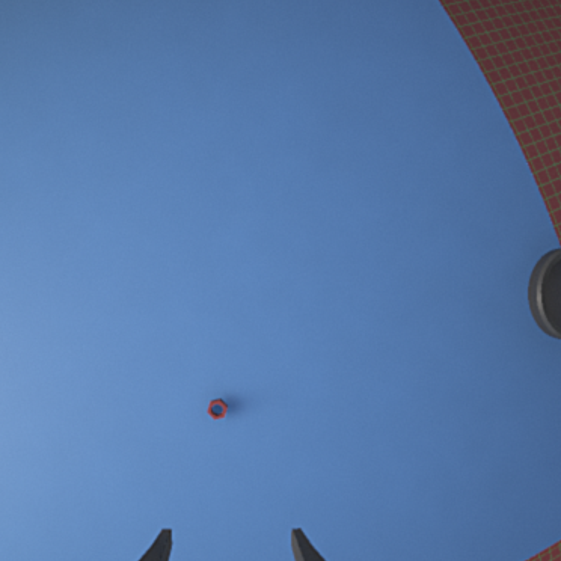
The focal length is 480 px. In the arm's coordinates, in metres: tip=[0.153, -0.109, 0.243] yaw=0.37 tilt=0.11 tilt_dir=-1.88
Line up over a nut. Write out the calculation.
Nut: at (217, 415)
Where the gripper would land: (254, 380)
Gap right in the picture ≈ -0.032 m
Gap up in the picture ≈ -0.030 m
Picture right, in the arm's axes = (cos(yaw), sin(yaw)) = (cos(0.37), sin(0.37)) = (0.932, 0.362)
Picture up, in the arm's axes = (-sin(yaw), cos(yaw)) = (-0.362, 0.932)
Move = gap right × picture right + gap up × picture up = -0.032 × (0.932, 0.362) + (-0.030) × (-0.362, 0.932) = (-0.019, -0.040) m
New position = tip + move = (0.153, -0.109) + (-0.019, -0.040) = (0.134, -0.149) m
Distance to move = √((-0.019)² + (-0.040)²) = 0.044 m
Lined up before moving (within 0.02 m)? 0.044 ≥ 0.02, so no
